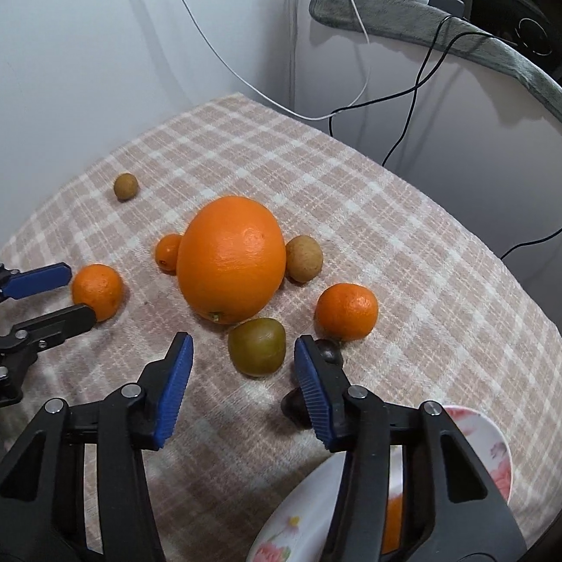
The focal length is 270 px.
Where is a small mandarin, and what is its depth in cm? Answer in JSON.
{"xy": [167, 253], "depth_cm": 18.0}
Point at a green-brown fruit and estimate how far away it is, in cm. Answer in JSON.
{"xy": [257, 351], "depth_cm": 13.5}
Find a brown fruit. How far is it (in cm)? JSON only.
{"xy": [304, 258], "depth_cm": 16.4}
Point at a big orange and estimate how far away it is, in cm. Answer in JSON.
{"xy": [232, 258], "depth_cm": 13.2}
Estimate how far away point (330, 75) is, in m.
0.335
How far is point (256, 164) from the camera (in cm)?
24.2
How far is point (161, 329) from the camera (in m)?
0.168
